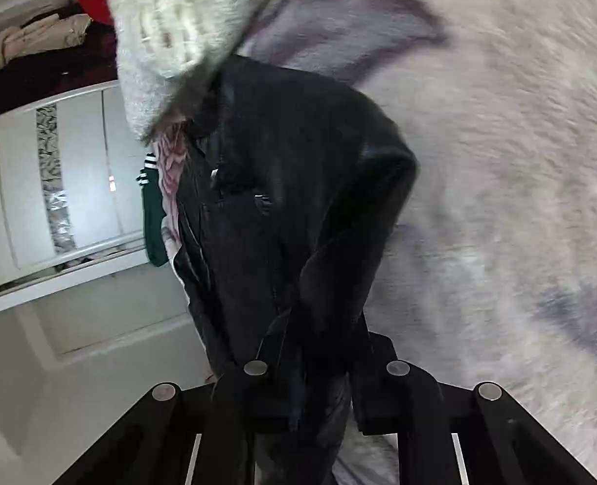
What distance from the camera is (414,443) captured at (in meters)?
0.05

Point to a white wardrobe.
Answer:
(24, 193)

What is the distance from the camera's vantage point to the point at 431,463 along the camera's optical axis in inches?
1.70

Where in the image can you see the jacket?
[289, 213]

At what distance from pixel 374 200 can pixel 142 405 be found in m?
0.09

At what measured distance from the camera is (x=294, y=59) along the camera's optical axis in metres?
0.16

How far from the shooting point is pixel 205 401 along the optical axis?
73 mm

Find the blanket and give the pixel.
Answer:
(547, 144)

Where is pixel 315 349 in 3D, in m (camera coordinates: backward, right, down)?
(-0.092, 0.005, 0.034)

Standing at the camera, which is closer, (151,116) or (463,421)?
(463,421)

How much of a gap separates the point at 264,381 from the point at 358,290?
3.8cm

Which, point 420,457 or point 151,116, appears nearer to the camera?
point 420,457

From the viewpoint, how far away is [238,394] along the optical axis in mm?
69

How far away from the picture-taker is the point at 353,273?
0.09 meters

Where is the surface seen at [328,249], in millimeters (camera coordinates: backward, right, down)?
(-87, 9, 2)

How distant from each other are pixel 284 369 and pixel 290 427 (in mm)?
17

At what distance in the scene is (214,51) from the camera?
0.666 feet

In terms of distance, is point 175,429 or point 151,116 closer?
point 175,429

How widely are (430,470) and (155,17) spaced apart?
1.047 ft

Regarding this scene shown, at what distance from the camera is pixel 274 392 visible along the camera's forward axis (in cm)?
7.2
